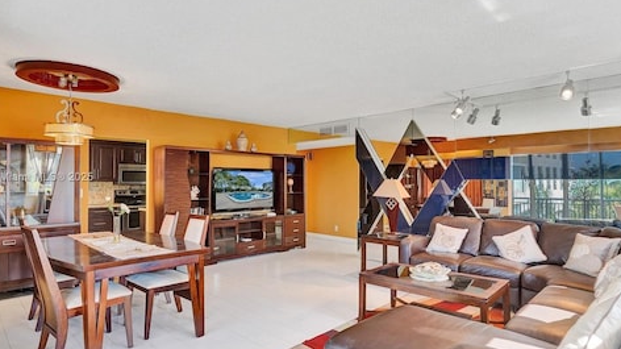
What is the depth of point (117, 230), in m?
3.854
